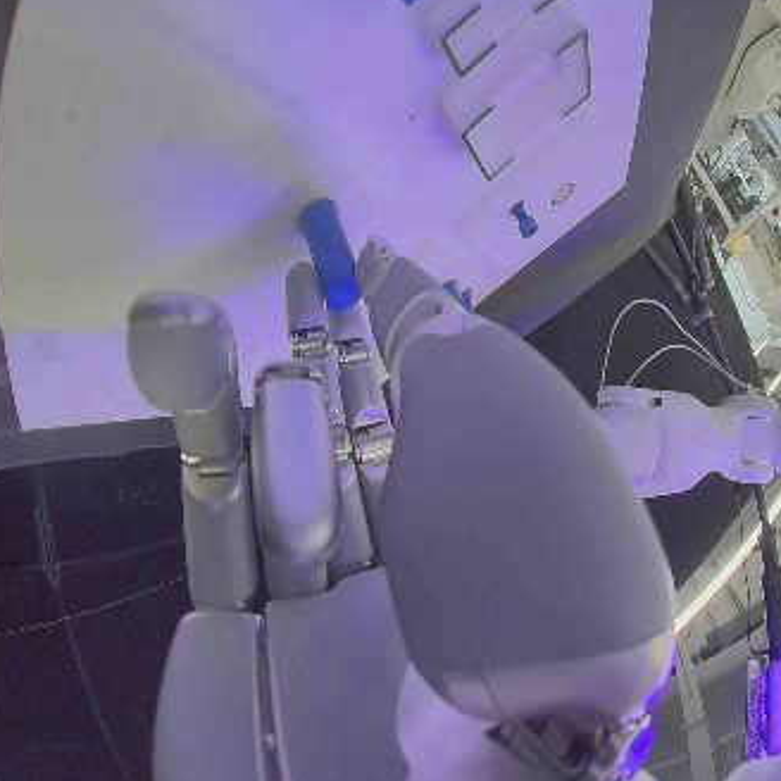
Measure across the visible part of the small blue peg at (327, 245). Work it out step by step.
Real span ~ 4.6 cm
Edges: (313, 200), (347, 307)
Span in the image = sqrt((347 - 313)**2 + (307 - 200)**2) = 112 px
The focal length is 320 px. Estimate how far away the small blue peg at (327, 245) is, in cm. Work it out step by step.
Distance from the camera = focal length * real span / span in the image = 320 * 4.6 / 112 = 13.1 cm
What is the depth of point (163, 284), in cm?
11.9
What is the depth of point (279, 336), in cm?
21.4
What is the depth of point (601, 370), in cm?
70.4
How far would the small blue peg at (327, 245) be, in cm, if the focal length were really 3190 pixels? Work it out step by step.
Distance from the camera = focal length * real span / span in the image = 3190 * 4.6 / 112 = 131.0 cm
